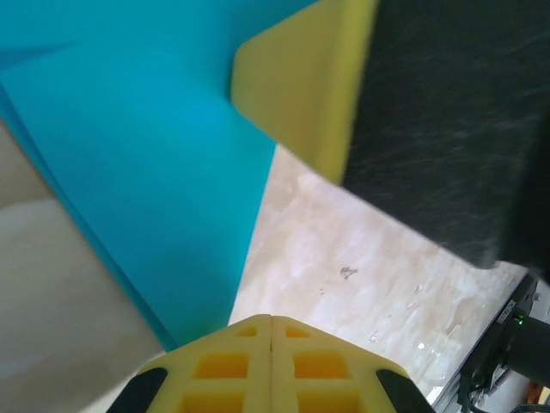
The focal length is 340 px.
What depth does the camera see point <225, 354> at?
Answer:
0.071 metres
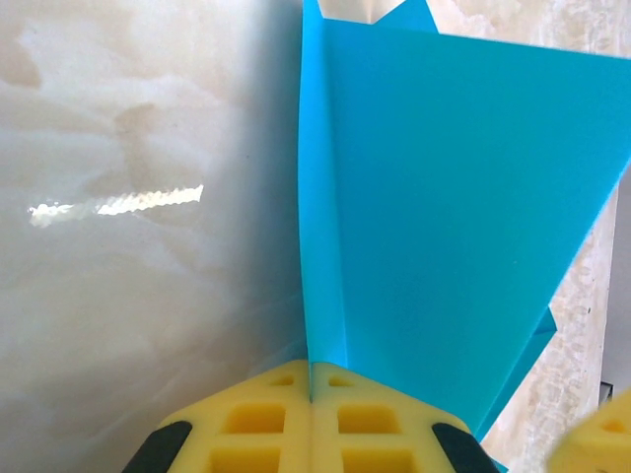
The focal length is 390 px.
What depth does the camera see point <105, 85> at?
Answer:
0.066 metres
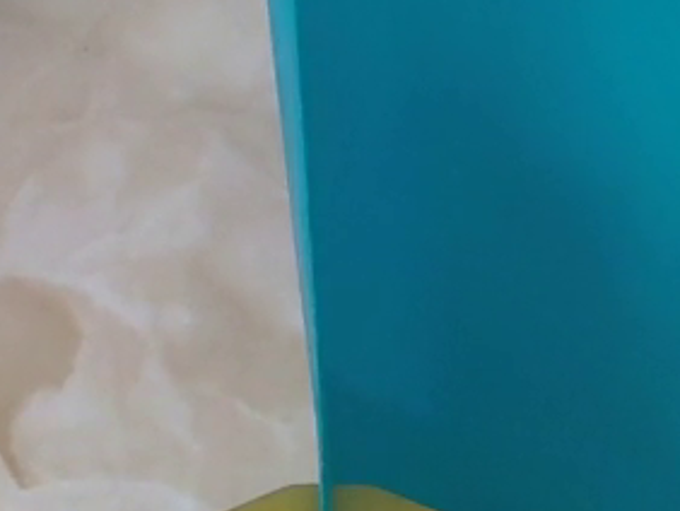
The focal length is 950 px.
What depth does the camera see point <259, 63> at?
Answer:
0.147 metres
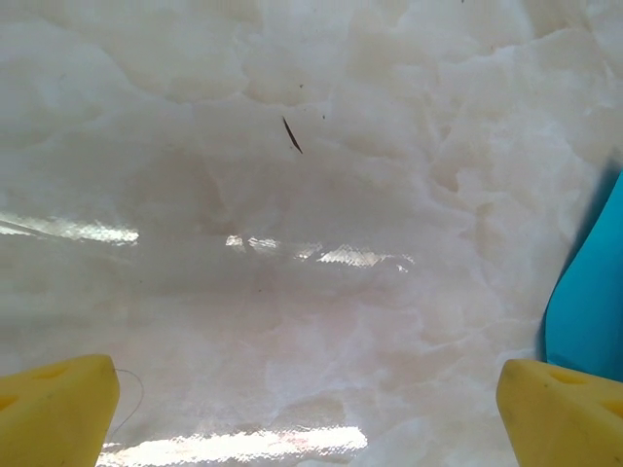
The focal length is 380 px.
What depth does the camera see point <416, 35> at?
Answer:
0.138 metres
